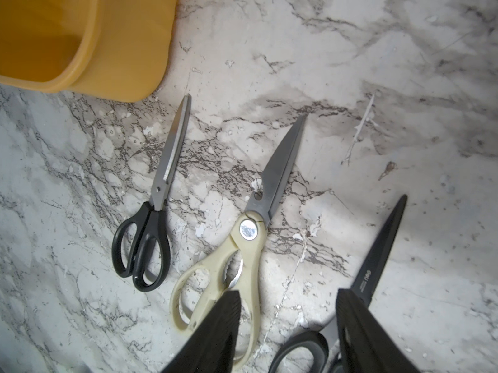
Fingertips to the small black-handled scissors at (148, 219), what's the distance? In inches, please. Roughly is fine. Just the number.
6
